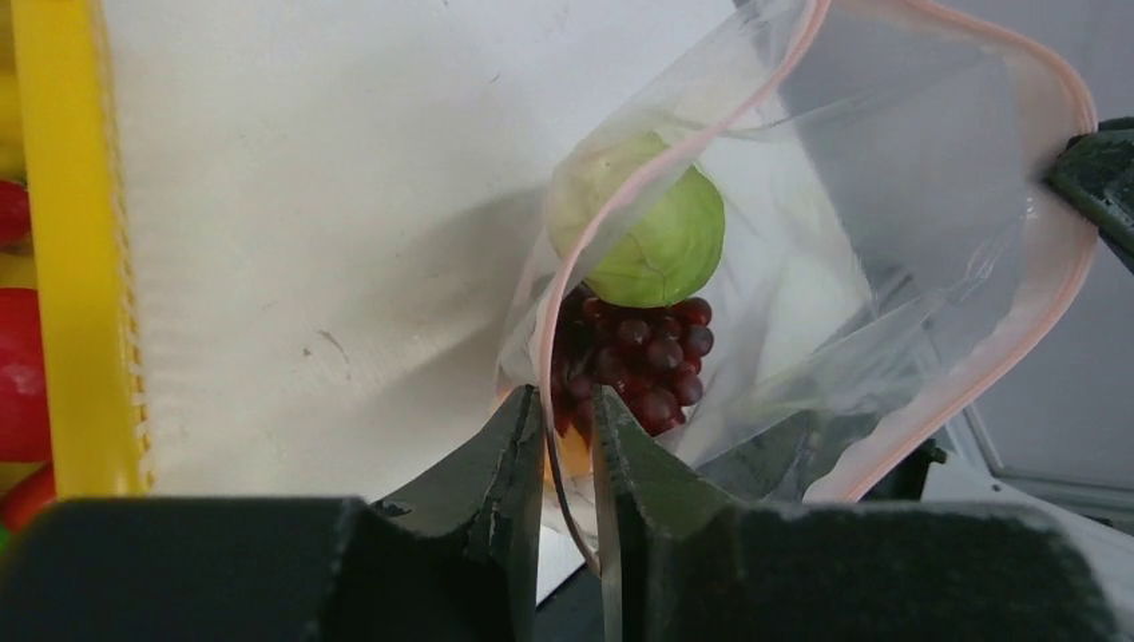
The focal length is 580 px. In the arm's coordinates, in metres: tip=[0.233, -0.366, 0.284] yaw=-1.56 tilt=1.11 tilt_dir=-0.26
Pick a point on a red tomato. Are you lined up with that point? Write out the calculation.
Red tomato: pixel (30, 411)
Going straight down, the gripper lands at: (380, 411)
Offset right in the image ≈ -0.157 m
Offset up in the image ≈ -0.003 m
Image right, in the arm's axes = (cos(yaw), sin(yaw)) = (cos(-1.56), sin(-1.56)) = (0.011, -1.000)
Image up, in the arm's axes = (-sin(yaw), cos(yaw)) = (1.000, 0.011)
Move = offset right × image right + offset up × image up = -0.157 × (0.011, -1.000) + (-0.003) × (1.000, 0.011) = (-0.005, 0.157) m
Goal = tip + move = (0.233, -0.366) + (-0.005, 0.157) = (0.228, -0.209) m
Distance to move = √((-0.005)² + 0.157²) = 0.157 m
Lined up (within 0.02 m)? 0.157 ≥ 0.02, so no
